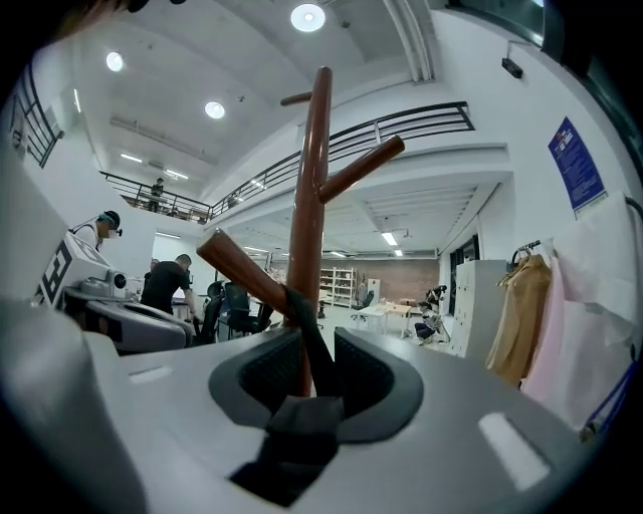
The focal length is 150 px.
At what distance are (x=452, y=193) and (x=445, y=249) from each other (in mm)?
3190

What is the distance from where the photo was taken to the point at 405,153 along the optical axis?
1.40m

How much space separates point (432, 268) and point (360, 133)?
4.81 meters

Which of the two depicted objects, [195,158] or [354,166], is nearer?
[354,166]

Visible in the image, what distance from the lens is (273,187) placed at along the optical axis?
2.69 m

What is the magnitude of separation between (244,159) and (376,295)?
6490 mm

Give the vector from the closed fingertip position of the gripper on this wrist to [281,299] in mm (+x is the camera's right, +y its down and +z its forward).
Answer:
(-22, -20, 2)

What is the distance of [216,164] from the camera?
463.1cm

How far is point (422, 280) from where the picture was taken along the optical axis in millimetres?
4696

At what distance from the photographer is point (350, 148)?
7.057 ft

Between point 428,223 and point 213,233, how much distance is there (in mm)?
4067

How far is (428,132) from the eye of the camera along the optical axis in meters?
1.47

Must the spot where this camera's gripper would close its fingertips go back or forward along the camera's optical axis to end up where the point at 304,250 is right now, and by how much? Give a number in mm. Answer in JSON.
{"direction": "forward", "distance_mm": 30}

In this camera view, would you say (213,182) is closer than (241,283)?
No

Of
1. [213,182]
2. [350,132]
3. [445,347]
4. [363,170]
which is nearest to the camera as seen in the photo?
[363,170]

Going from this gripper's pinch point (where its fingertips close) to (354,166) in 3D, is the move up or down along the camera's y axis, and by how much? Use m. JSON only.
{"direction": "up", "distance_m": 0.142}

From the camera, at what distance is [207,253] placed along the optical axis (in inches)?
2.65

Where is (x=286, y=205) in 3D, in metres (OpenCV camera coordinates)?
(-0.593, -0.860, 2.512)

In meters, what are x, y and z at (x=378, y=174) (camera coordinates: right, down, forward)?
(0.685, -0.975, 1.638)

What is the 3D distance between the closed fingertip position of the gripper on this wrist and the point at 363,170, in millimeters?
149

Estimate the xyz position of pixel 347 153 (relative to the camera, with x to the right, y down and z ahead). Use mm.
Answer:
(418, -1656, 2175)

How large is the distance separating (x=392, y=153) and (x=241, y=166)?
5.92 metres

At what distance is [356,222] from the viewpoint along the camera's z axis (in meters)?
3.45

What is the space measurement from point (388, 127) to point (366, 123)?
0.41 m

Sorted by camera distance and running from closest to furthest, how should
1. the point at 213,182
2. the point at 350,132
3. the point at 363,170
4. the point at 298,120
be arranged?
1. the point at 363,170
2. the point at 350,132
3. the point at 298,120
4. the point at 213,182

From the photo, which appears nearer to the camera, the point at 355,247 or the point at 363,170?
the point at 363,170

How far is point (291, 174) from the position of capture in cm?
289.0
